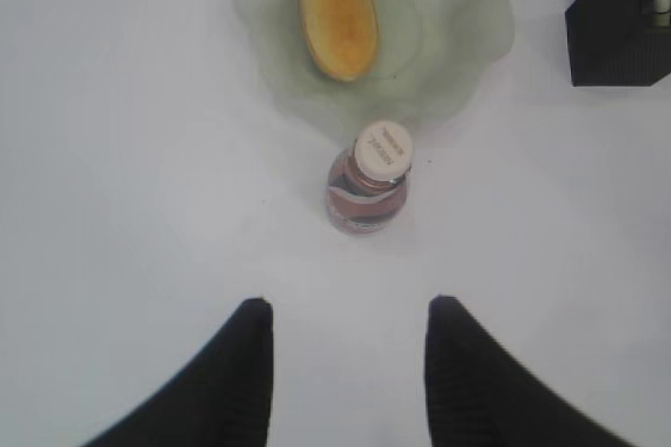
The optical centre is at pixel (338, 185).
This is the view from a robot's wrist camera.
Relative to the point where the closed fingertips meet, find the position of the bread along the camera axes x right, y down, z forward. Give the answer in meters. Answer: -0.002, -0.152, 0.320
